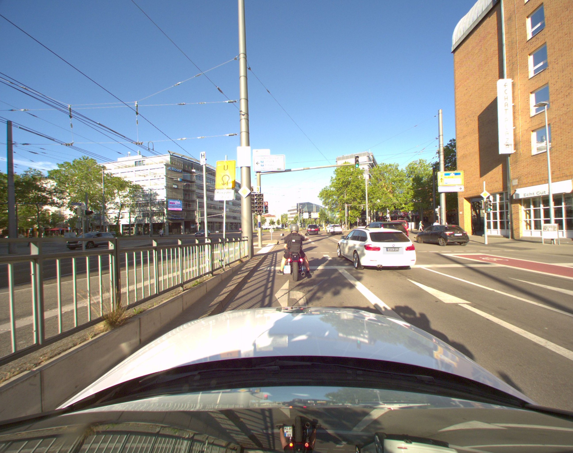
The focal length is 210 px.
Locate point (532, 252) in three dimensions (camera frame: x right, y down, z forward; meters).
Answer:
(12.49, 1.38, 11.07)

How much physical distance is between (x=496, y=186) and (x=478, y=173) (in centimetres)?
229

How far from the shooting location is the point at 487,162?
19.2 metres

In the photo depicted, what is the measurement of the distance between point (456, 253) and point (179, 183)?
2973 inches

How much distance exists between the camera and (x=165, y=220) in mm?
65780

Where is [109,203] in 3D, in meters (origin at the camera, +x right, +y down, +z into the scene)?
(-42.92, -5.05, 50.89)

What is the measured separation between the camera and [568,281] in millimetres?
5591

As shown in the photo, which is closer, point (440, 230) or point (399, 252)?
point (399, 252)

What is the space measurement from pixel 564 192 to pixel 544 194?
0.84 meters

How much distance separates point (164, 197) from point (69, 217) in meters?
42.5

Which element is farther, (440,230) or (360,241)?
(440,230)

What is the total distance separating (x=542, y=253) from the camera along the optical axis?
10.5 meters

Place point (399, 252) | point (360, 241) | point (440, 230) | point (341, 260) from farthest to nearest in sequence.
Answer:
point (440, 230), point (341, 260), point (360, 241), point (399, 252)

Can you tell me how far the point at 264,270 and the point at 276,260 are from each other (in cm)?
212

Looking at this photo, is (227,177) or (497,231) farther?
(497,231)

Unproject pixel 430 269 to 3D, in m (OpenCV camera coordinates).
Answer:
(4.63, 1.47, 7.11)

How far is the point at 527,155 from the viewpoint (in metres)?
15.8

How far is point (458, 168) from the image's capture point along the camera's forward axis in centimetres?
2246

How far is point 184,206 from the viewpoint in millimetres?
71509

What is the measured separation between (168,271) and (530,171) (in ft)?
76.9

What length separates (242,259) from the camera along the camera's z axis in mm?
8168

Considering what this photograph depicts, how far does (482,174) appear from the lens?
1972 centimetres

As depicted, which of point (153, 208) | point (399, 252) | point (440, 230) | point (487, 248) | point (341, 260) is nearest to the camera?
point (399, 252)
